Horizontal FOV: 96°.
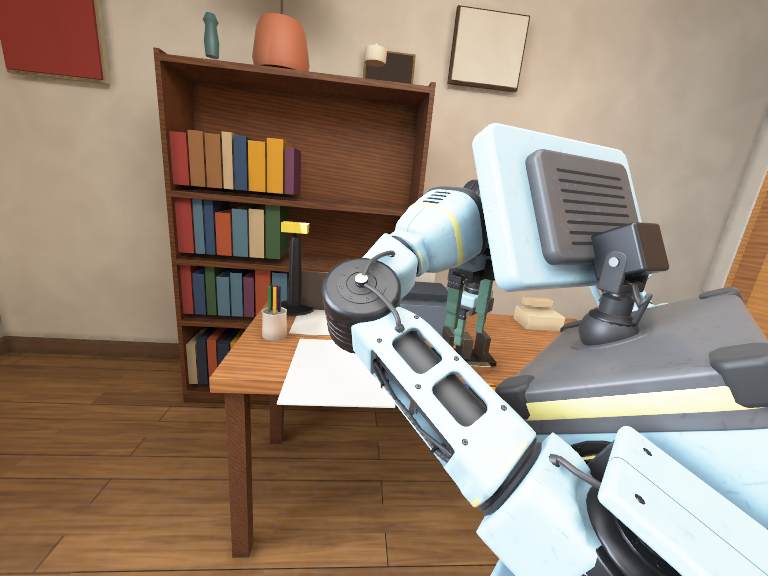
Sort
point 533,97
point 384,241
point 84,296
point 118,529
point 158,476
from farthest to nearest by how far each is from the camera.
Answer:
point 84,296
point 533,97
point 158,476
point 118,529
point 384,241

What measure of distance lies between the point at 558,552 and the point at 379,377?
0.223 meters

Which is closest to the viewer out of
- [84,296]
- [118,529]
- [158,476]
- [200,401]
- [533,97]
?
[118,529]

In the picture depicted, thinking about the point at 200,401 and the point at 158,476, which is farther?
the point at 200,401

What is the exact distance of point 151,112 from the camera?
2.124 m

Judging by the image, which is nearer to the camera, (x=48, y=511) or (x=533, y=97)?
(x=48, y=511)

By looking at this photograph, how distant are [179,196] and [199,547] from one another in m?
1.535

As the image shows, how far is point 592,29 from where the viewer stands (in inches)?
85.82

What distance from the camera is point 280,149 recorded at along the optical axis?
5.726 feet

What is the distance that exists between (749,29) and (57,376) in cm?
498.9

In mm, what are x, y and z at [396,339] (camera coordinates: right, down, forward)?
(14, 56, 380)

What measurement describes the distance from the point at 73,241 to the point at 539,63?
3257mm

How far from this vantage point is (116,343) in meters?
2.481

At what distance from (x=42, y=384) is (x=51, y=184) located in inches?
49.15

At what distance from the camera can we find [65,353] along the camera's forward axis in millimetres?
2467

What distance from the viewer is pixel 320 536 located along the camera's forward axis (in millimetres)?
1369

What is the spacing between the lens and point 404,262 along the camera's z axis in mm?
452

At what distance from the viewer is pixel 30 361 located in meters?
2.346

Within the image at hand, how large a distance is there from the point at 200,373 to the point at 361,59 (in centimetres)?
213.8

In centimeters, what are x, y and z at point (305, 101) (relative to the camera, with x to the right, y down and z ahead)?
(-44.2, -104.9, 195.0)

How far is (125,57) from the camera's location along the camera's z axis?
2033 mm

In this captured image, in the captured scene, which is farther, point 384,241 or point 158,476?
point 158,476

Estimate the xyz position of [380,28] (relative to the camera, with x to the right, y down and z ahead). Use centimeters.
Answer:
(-2.1, -156.5, 209.0)
